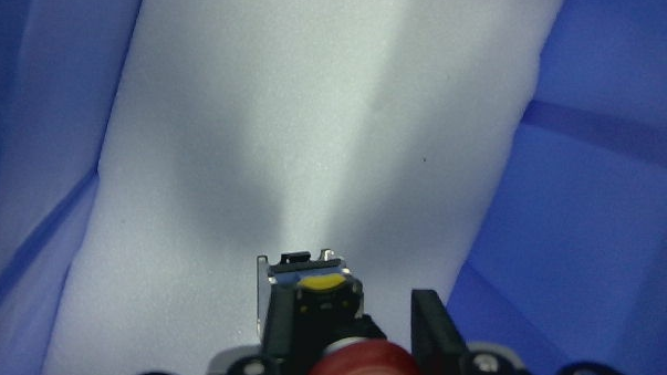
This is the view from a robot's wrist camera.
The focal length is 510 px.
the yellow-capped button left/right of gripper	left
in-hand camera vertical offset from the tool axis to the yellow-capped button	0.4 inches up
